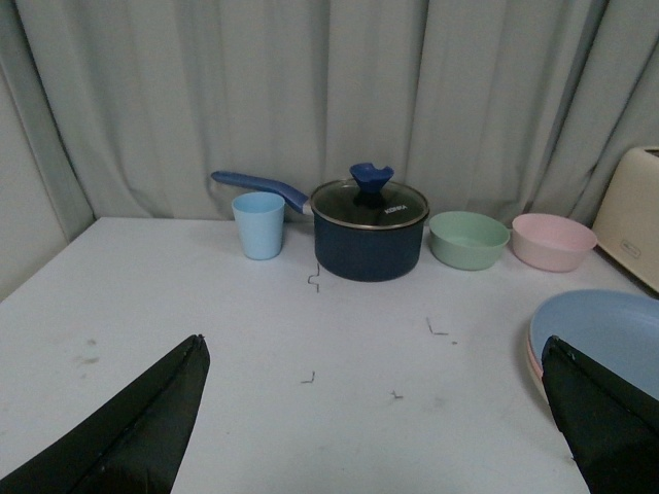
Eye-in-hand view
**Question:** What's the depth of pixel x=60, y=449 in this frame?
**Answer:** 64 millimetres

**Question:** Pixel x=391, y=343 — depth?
**Answer:** 477 millimetres

**Question:** how far away is pixel x=181, y=276 from the camera in this shot
**Answer:** 584 millimetres

**Question:** Would you say pixel x=179, y=306 or pixel x=221, y=379 is farther from the camera?
**Answer:** Pixel x=179, y=306

**Question:** How far away from the viewer does pixel x=541, y=285 sit?
**Answer:** 586 millimetres

